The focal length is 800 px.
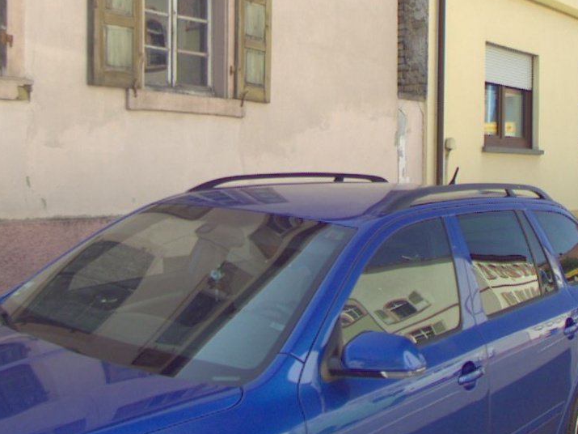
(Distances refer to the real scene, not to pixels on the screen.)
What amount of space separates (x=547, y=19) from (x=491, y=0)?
179 cm

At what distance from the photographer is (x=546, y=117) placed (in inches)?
484

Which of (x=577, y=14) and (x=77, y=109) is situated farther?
(x=577, y=14)

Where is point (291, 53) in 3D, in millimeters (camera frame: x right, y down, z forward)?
(14, -1533, 7739)

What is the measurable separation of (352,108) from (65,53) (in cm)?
364

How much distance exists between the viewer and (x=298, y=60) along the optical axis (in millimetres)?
7852

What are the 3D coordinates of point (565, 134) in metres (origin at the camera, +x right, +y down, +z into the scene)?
(4.30, -1.25, 12.85)

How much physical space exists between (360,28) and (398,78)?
867 mm

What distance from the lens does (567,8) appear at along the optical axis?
12729 mm

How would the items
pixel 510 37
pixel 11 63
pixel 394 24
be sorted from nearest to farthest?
pixel 11 63
pixel 394 24
pixel 510 37

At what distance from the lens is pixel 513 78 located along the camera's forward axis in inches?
456

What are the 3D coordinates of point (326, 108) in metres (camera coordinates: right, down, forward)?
(0.38, -1.06, 8.23)

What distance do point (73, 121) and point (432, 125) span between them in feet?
16.9

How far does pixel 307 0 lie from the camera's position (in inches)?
312

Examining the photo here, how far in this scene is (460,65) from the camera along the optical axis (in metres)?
10.2

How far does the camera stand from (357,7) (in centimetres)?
856

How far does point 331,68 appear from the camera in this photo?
8256 millimetres

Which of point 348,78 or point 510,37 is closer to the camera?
point 348,78

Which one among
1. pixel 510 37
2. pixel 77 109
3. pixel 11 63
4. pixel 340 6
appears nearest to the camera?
pixel 11 63

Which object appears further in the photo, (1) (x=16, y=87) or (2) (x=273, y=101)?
(2) (x=273, y=101)

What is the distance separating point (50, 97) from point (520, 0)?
7.83 metres

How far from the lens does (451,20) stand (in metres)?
9.98

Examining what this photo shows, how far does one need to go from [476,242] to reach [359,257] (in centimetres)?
144
